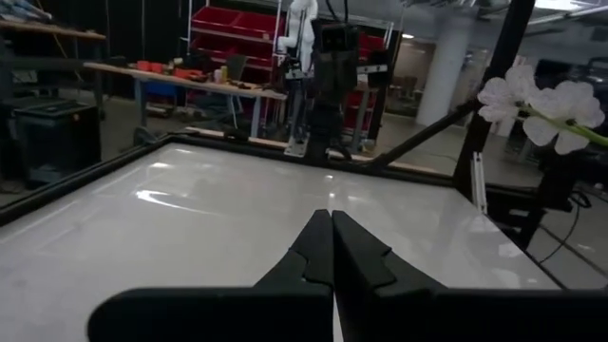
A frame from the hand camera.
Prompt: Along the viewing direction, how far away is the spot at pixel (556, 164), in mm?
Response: 745 millimetres or so.

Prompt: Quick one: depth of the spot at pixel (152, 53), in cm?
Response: It's about 403.4 centimetres away.

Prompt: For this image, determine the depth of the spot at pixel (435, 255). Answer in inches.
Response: Its depth is about 18.0 inches.

